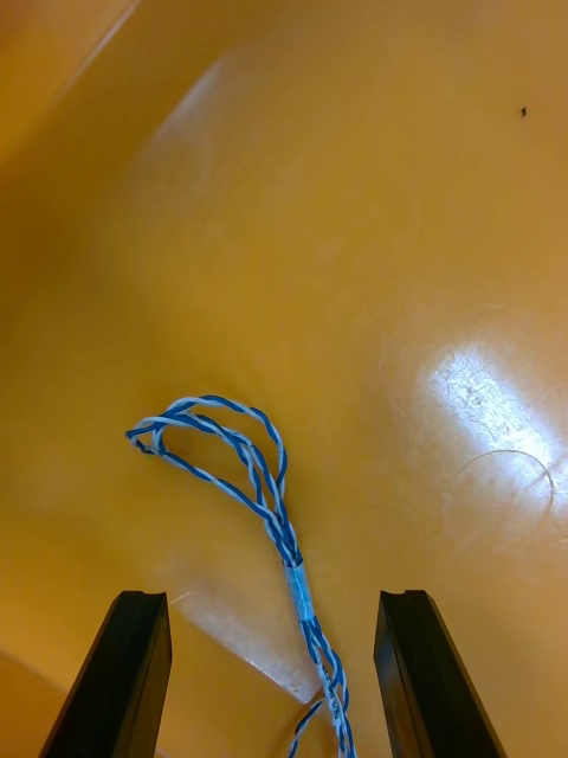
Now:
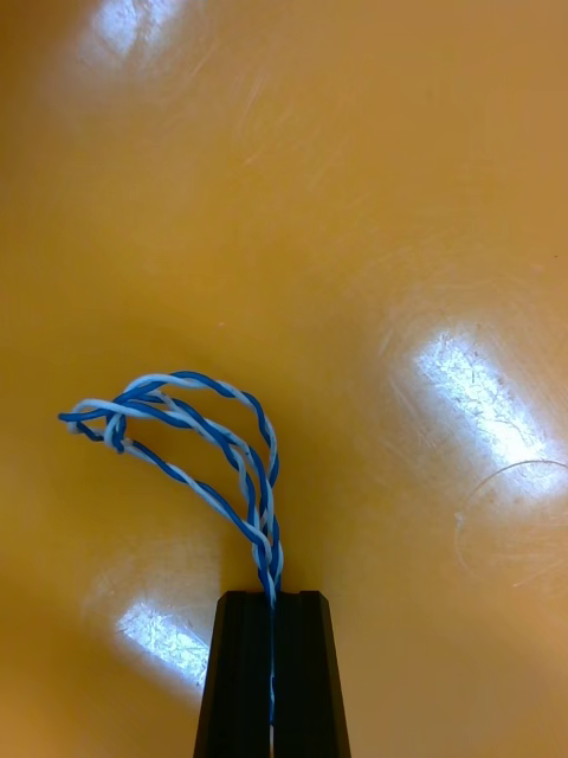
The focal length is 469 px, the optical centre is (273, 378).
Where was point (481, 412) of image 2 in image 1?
[456, 414]
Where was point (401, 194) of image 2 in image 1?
[386, 259]
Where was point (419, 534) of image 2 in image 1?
[415, 512]
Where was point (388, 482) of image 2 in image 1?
[389, 471]
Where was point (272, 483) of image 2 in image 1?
moved
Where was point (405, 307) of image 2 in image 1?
[393, 339]
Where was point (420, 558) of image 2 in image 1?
[417, 531]
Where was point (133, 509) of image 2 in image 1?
[195, 499]
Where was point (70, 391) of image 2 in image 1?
[150, 411]
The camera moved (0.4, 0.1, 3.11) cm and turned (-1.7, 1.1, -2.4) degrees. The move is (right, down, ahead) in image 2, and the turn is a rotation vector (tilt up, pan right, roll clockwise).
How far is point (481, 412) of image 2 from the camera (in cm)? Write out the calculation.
Same point in image 1: (456, 414)
Lens distortion: small
Without the rotation = (456, 414) rotated by (1.7, -1.1, 2.4) degrees = (444, 407)
Disparity in x = 444 - 481 = -37 px
Pixels from centre = 444 - 273 = 171 px
Depth = (focal length * move right - pixels from centre * move ahead) / disparity = (469 * 0.4 - 171 * 3.11) / (-37) = (187.6 - 531.81) / (-37) = -344.21 / (-37) = 9.3 cm
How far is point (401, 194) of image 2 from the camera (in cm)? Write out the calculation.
Same point in image 1: (386, 259)
Lens distortion: small
Without the rotation = (386, 259) rotated by (1.7, -1.1, 2.4) degrees = (383, 249)
Disparity in y = 249 - 194 = 55 px
Pixels from centre = 249 - 378 = -129 px
Depth = (focal length * move down - pixels from centre * move ahead) / disparity = (469 * 0.1 - (-129) * 3.11) / 55 = (46.9 - (-401.19)) / 55 = 448.09 / 55 = 8.1 cm
